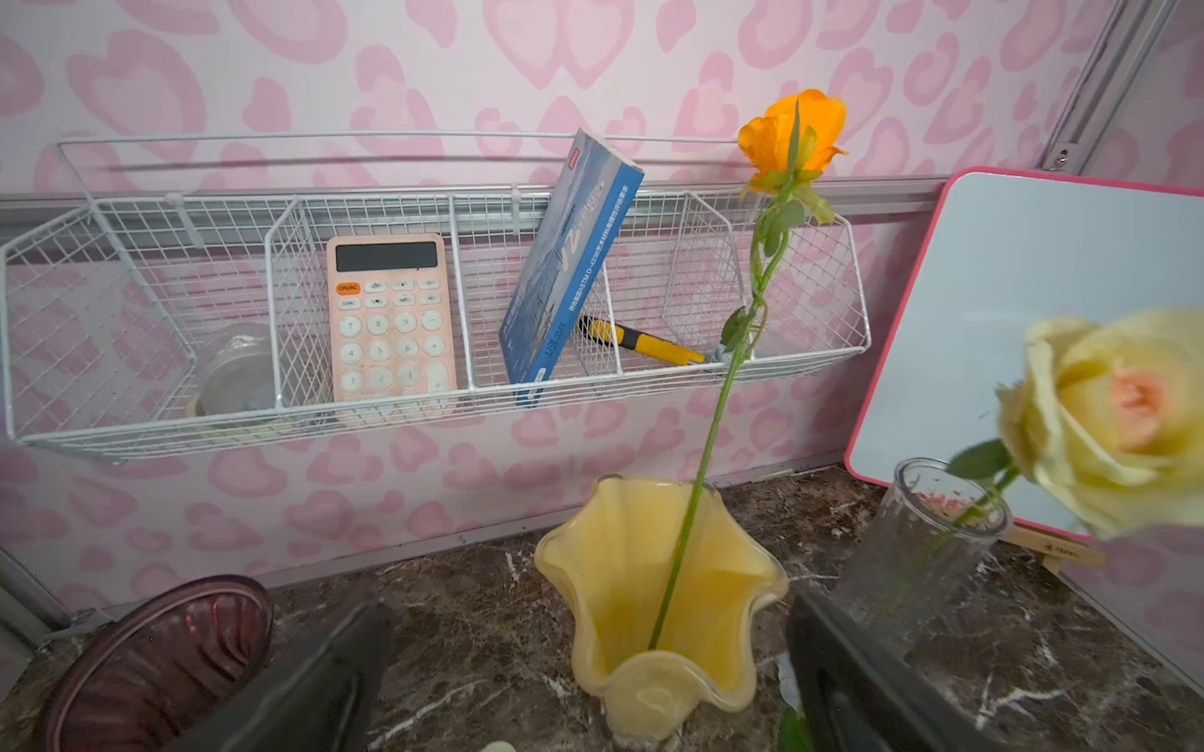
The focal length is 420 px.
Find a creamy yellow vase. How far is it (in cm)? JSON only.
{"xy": [658, 585], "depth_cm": 33.1}
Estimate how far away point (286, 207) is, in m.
0.318
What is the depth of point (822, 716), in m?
0.083
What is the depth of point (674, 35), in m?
0.362
